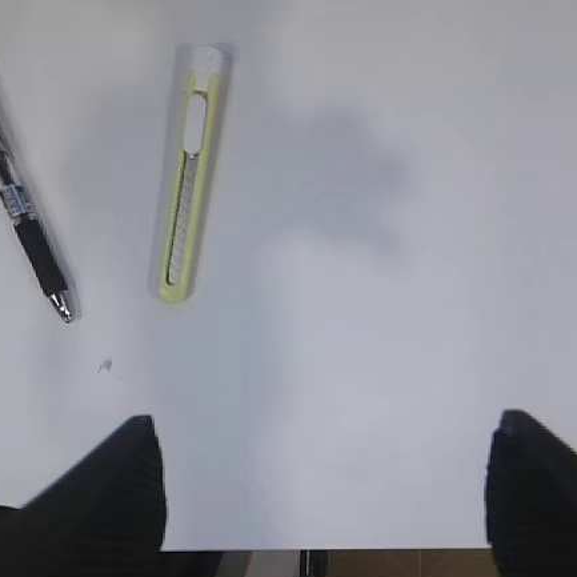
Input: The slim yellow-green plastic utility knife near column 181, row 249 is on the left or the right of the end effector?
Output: Left
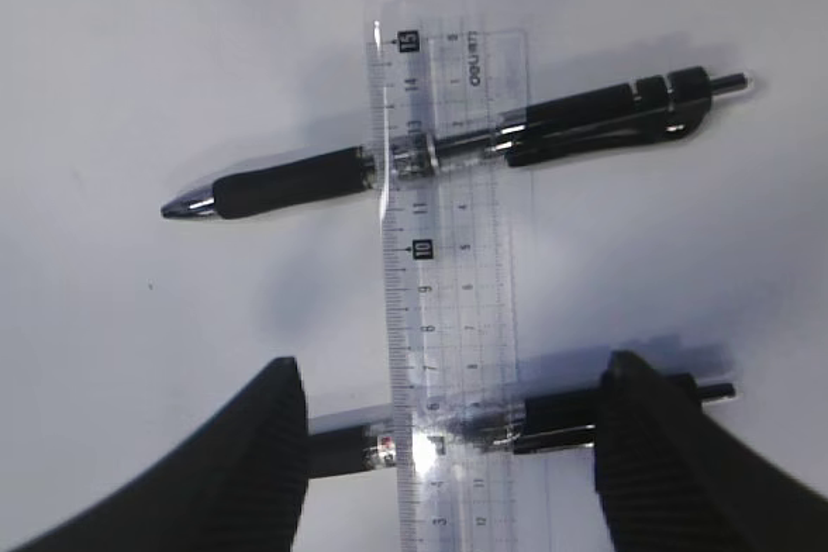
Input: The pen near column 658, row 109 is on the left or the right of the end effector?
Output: Right
